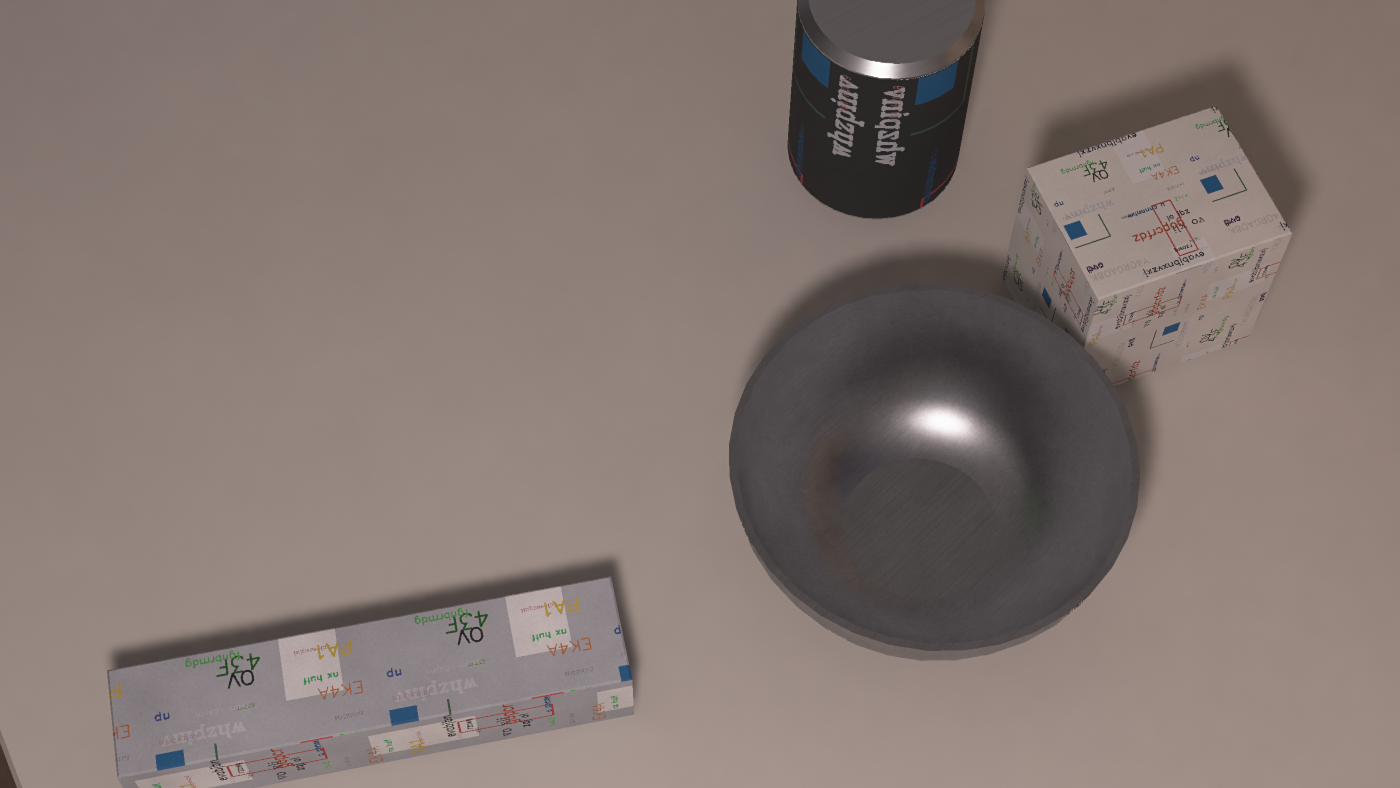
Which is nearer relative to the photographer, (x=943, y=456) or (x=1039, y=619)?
(x=1039, y=619)

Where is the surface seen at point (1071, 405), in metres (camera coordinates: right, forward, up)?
(0.145, 0.936, -0.004)

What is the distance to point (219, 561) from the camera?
3.103 ft

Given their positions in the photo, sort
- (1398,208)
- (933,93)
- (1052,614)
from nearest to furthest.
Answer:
(1052,614) → (933,93) → (1398,208)

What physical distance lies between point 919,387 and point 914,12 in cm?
14.9

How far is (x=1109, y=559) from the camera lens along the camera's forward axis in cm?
87.9

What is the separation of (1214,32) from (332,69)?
15.47 inches

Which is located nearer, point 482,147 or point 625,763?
point 625,763

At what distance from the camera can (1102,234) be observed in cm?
92.1

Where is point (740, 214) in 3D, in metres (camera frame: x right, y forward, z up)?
(0.017, 1.024, 0.077)

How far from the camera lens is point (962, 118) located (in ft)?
3.242

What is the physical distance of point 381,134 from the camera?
3.419 feet

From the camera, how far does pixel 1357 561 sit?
37.36 inches

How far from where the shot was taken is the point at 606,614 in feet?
2.938

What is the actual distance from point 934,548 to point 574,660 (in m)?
0.156

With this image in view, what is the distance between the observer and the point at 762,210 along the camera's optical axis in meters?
1.025

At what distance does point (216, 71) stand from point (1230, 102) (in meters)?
0.447
